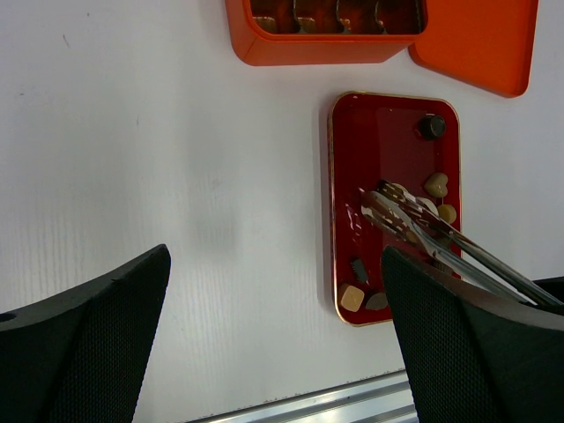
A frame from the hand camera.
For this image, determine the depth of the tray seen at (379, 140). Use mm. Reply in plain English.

Its depth is about 377 millimetres.

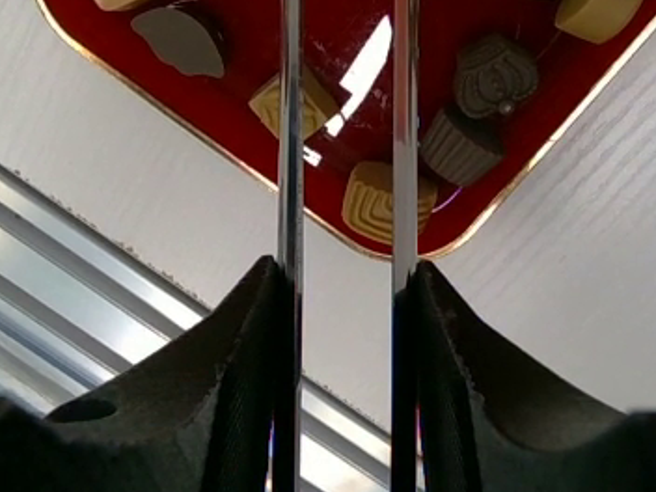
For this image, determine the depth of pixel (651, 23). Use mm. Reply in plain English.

Its depth is about 194 millimetres.

